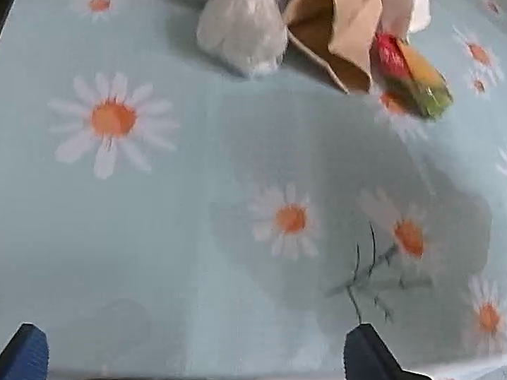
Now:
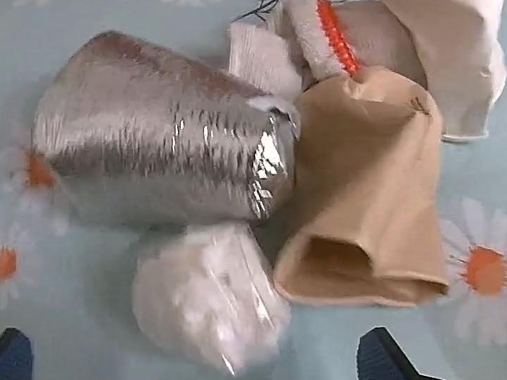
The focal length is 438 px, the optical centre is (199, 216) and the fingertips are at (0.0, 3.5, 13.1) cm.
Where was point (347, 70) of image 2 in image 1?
out of view
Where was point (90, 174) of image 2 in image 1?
out of view
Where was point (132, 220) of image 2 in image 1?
out of view
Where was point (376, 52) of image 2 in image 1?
out of view
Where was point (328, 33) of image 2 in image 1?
out of view
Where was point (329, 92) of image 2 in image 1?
out of view
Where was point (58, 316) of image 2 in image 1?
[134, 32]
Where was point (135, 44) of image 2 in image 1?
out of view
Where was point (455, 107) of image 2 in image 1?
[390, 11]
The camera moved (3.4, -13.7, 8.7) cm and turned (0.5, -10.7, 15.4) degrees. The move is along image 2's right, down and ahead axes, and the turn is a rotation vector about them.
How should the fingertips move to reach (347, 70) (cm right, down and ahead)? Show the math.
In image 1: out of view, so can't triangulate
Depth ≈ 15.4 cm
Right of the camera ≈ 5.7 cm
Down from the camera ≈ -5.6 cm
From the fingertips = (right, down, depth) − fingertips = (5.7, -5.6, 15.4) − (0.0, 3.5, 13.1) = (5.7, -9.1, 2.3) cm
Between the fingers? no
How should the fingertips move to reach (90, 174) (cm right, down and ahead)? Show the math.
In image 1: out of view, so can't triangulate
Depth ≈ 13.8 cm
Right of the camera = (x − centre x) × depth / focal length = (90 − 199) × 13.8 / 438 = -3.4 cm
Down from the camera = (y − centre y) × depth / focal length = (174 − 216) × 13.8 / 438 = -1.3 cm
From the fingertips = (right, down, depth) − fingertips = (-3.4, -1.3, 13.8) − (0.0, 3.5, 13.1) = (-3.4, -4.8, 0.7) cm
Between the fingers? no
